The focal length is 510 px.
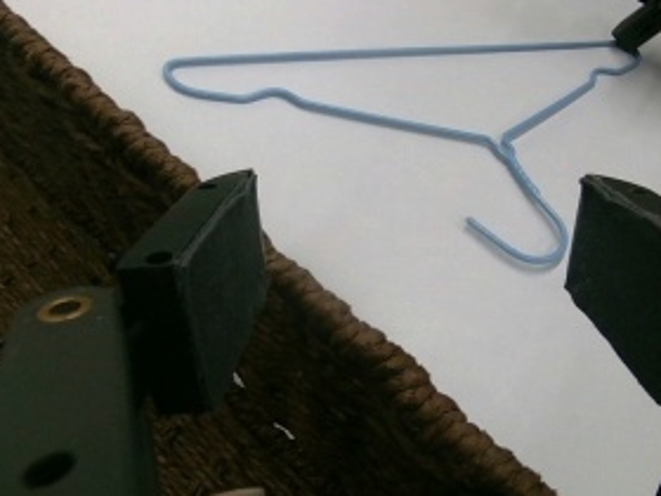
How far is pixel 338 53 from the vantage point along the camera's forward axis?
37.0 cm

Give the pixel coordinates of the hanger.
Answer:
[421,121]

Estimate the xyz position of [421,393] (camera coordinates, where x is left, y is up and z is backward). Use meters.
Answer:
(-0.019, -0.031, -0.106)

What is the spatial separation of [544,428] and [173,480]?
0.529 feet

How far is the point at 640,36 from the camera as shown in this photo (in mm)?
410

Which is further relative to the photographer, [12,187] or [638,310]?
[12,187]

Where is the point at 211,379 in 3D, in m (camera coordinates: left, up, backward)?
(0.019, -0.021, -0.085)

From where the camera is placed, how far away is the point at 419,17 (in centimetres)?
41.7

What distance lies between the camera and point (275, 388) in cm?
17.6

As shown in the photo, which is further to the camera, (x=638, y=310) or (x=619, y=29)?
(x=619, y=29)

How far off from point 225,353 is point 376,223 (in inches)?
7.97

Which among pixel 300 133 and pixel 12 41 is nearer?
pixel 12 41

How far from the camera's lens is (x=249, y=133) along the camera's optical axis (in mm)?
313

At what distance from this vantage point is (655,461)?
0.734 ft

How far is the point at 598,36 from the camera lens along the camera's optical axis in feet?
1.45

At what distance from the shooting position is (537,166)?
332mm

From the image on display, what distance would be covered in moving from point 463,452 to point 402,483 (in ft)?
0.13

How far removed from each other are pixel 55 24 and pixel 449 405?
35.7 cm
